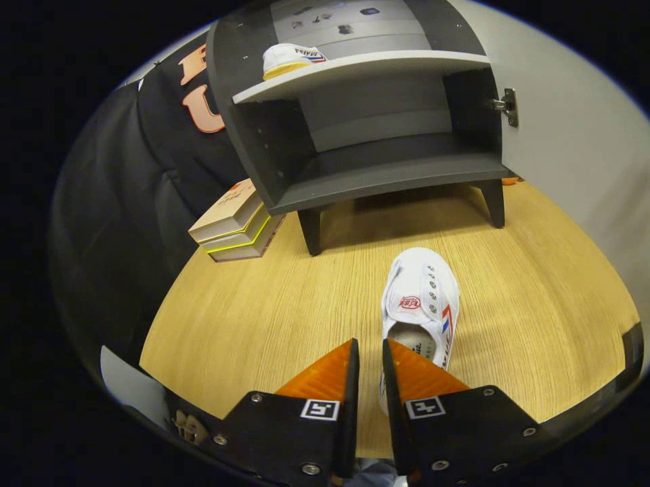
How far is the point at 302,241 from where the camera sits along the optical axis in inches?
16.64

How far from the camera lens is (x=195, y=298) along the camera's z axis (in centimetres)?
40.4

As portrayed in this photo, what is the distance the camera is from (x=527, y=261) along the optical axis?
0.647 ft

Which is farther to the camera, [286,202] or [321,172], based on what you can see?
[321,172]

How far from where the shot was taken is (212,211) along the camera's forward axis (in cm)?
46.0

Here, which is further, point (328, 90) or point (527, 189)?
point (328, 90)

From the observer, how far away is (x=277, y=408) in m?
0.061

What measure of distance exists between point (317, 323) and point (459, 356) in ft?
0.556

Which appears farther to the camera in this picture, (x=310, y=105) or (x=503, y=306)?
(x=310, y=105)

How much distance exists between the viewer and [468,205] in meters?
0.330

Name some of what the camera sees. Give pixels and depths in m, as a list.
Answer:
- wood tabletop (533, 284): 0.171 m

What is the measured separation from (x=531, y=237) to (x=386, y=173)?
0.798 feet

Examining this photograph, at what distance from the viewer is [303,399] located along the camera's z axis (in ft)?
0.224

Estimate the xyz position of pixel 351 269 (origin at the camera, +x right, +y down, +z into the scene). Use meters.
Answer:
(0.037, 0.043, 0.315)

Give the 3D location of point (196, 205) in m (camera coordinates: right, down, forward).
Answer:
(-0.517, -0.171, 0.763)

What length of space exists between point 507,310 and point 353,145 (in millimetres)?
475

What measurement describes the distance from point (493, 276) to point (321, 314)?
0.731 feet

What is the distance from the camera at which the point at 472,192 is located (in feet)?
1.163
